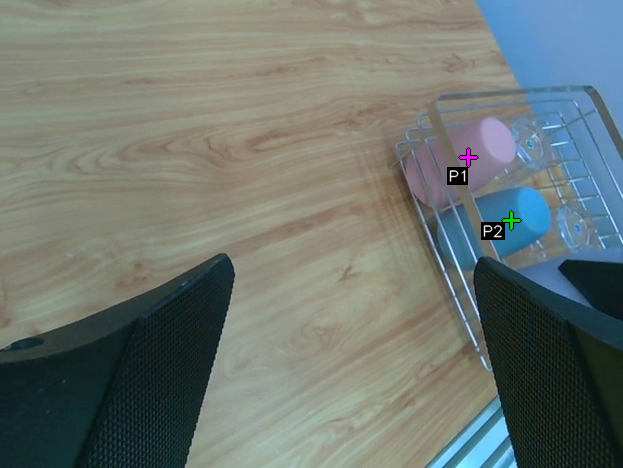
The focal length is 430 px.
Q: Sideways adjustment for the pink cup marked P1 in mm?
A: It's 114 millimeters to the right.
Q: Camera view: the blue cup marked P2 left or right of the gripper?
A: Confirmed: right.
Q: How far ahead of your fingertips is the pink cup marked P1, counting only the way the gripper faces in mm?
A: I'd say 238 millimeters.
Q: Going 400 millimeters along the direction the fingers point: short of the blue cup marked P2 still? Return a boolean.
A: false
